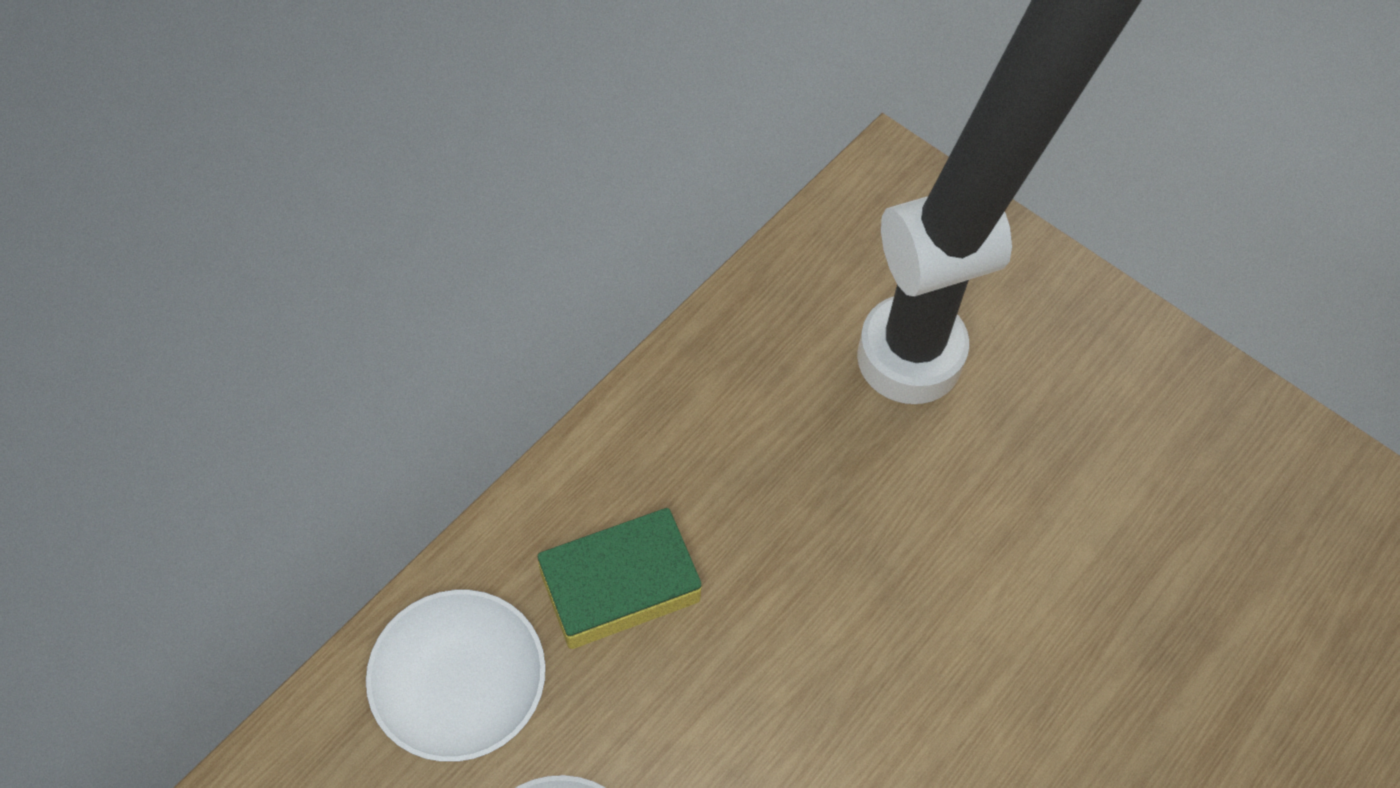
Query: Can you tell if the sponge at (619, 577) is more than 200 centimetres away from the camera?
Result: Nope
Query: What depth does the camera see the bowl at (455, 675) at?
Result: Approximately 98.4 centimetres
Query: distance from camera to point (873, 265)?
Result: Approximately 115.8 centimetres
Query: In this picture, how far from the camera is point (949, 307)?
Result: Approximately 101.4 centimetres
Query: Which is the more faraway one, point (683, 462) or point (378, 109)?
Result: Point (378, 109)
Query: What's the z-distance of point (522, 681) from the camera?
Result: Approximately 97.7 centimetres
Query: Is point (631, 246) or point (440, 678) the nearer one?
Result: Point (440, 678)
